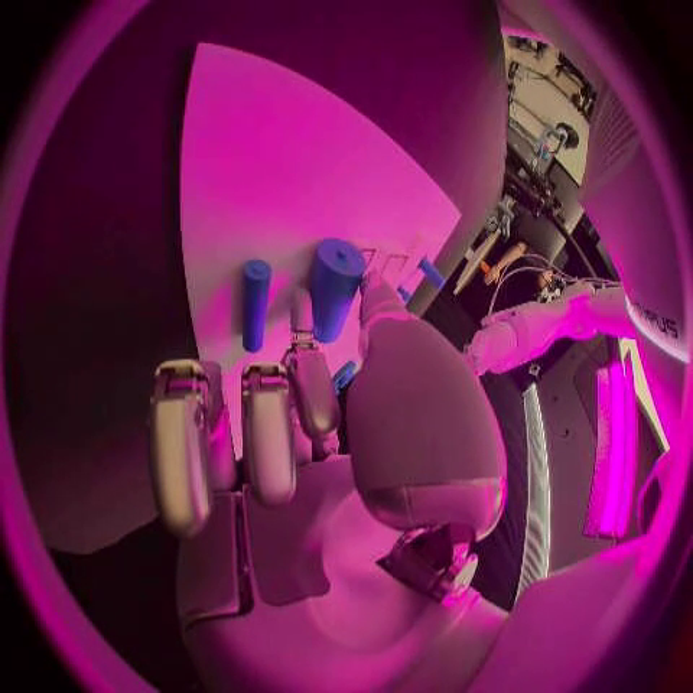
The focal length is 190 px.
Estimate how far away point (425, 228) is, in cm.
21.8
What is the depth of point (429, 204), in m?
0.18
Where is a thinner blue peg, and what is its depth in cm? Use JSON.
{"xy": [256, 301], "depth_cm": 9.4}
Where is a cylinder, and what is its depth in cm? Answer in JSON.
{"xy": [335, 286], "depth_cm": 12.0}
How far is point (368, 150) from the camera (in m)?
0.10
